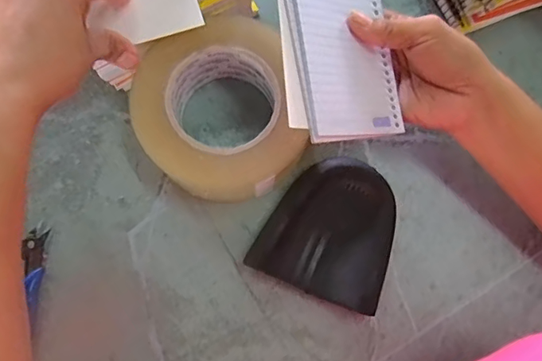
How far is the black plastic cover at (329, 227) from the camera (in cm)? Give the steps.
Opposite edges: (366, 162), (304, 293)
Physical size ≈ 11.0 cm
Apparent size = √((366 - 304)² + (293 - 162)²) = 145 px
Focal length ≈ 490 px
Distance = focal length · physical size / apparent size = 490 · 11.0 / 145 = 37.2 cm
